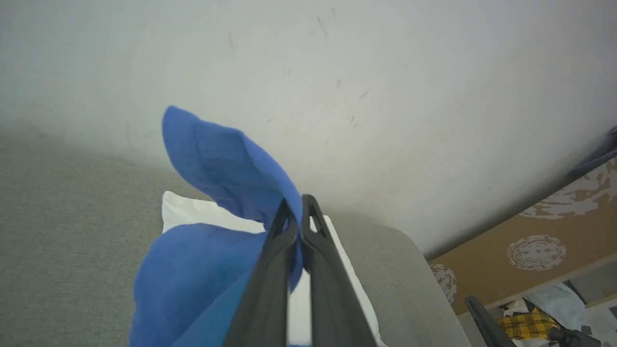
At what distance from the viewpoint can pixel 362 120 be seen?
52.6 centimetres

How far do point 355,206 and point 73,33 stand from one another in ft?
2.401

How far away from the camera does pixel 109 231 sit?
29.0 centimetres

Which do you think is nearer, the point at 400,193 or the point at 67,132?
the point at 67,132

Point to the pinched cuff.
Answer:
(227, 164)

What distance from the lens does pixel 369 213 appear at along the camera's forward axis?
79.1 cm

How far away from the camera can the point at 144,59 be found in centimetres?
38.7

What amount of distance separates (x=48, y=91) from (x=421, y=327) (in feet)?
2.798

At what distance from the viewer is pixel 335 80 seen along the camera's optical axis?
45.3 cm

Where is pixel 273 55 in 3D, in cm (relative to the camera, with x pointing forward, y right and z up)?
(40.9, -5.6, 19.5)

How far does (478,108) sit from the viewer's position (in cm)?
53.8

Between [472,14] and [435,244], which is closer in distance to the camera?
[472,14]

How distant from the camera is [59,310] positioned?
0.217m

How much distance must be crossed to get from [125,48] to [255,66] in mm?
207

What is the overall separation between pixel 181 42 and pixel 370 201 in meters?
0.622

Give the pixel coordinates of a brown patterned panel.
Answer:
(544, 226)

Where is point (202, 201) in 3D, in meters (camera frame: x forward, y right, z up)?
(0.398, -0.172, -0.053)

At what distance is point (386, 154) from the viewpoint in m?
0.610

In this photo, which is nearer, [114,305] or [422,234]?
[114,305]
